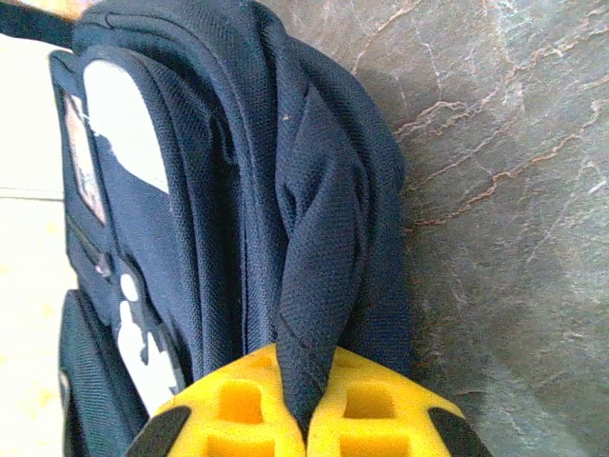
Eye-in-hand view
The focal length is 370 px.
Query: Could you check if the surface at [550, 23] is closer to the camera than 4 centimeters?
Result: nope
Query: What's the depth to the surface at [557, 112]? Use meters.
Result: 0.086 meters
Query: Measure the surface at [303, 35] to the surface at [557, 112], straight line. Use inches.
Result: 4.7 inches
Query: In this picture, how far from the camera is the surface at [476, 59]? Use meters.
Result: 0.102 meters
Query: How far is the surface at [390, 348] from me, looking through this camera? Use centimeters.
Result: 9.2 centimeters
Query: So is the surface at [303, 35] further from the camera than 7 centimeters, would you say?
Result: yep
